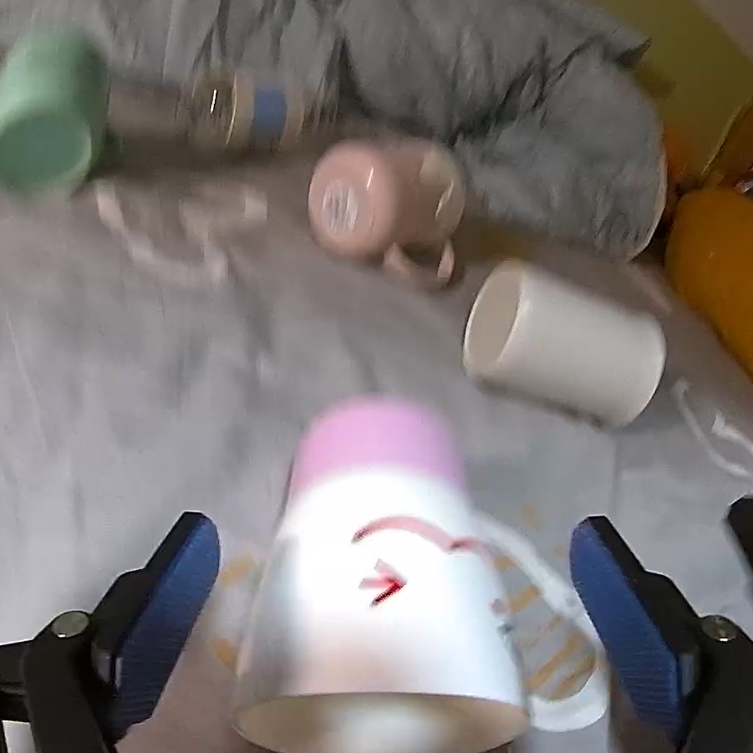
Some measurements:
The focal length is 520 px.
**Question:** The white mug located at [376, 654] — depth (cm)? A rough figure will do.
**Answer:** About 9 centimeters

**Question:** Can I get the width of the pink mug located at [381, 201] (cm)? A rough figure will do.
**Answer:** About 11 centimeters

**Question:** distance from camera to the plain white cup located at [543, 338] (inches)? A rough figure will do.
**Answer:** About 11 inches

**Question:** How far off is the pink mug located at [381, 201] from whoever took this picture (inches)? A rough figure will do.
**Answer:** About 13 inches

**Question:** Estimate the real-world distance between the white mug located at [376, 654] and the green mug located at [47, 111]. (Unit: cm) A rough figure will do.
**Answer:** About 31 centimeters

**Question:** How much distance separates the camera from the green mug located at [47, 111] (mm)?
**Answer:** About 212 millimeters

